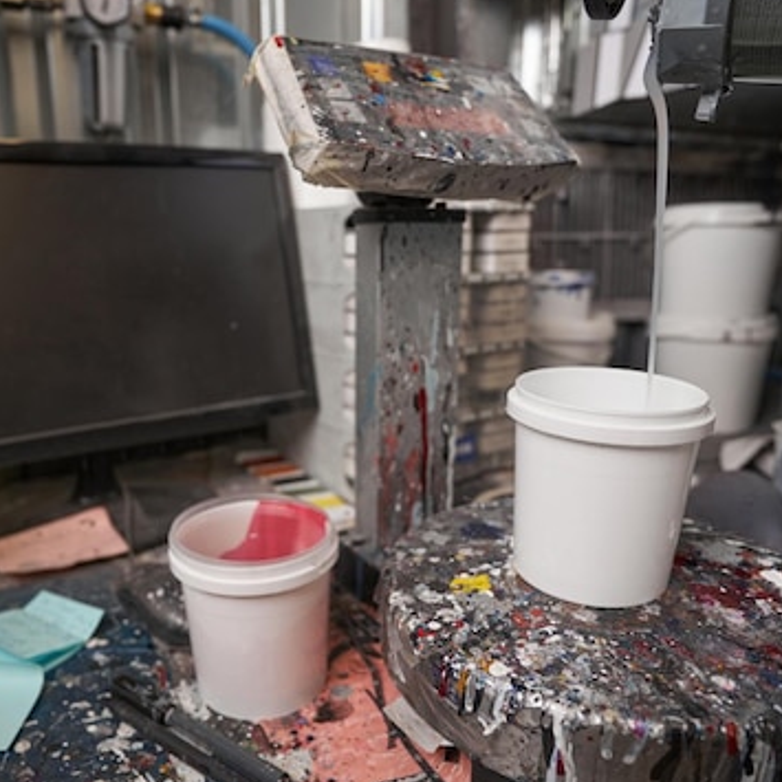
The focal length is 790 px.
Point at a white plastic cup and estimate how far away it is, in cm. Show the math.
Location: (602, 479)
Edge pixels: (587, 604), (615, 368)
Apparent size = √((615 - 587)² + (604 - 368)²) = 238 px
Actual size ≈ 12.5 cm
Depth = focal length · actual size / apparent size = 790 · 12.5 / 238 = 41.5 cm
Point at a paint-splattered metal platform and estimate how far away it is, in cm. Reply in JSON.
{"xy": [628, 675], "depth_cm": 37.9}
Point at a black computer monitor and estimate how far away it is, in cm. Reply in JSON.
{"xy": [31, 291], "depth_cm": 73.1}
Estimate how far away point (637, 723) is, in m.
0.352
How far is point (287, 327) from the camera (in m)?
0.866
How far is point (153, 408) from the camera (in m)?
0.787
